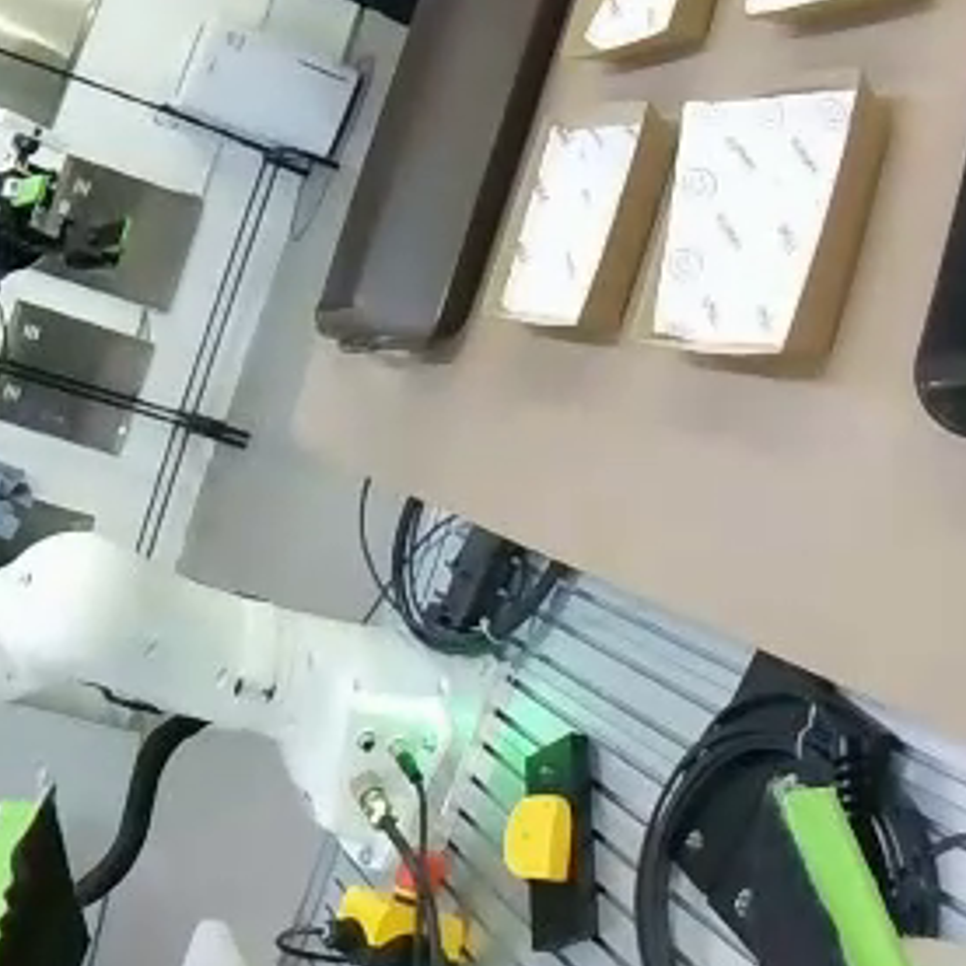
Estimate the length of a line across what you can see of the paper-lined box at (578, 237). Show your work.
Actual size ~ 14.4 cm
Opposite edges: (550, 327), (618, 110)
Apparent size = sqrt((618 - 550)**2 + (327 - 110)**2) = 227 px
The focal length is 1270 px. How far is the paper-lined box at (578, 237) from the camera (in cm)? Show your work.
Distance = focal length * actual size / apparent size = 1270 * 14.4 / 227 = 80.6 cm
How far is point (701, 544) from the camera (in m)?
0.607
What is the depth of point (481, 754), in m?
1.004
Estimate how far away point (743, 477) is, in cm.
59.2
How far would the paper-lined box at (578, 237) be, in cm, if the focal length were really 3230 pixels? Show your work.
Distance = focal length * actual size / apparent size = 3230 * 14.4 / 227 = 204.9 cm
